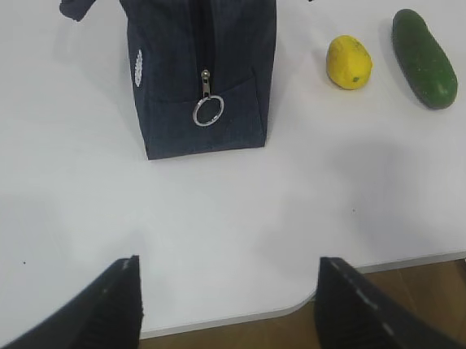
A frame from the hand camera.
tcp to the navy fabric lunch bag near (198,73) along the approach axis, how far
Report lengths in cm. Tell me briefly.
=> About 26.7cm.
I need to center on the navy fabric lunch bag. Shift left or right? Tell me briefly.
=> Going by the photo, left.
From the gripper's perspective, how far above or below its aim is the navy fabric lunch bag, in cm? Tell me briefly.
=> Move 3.5cm up.
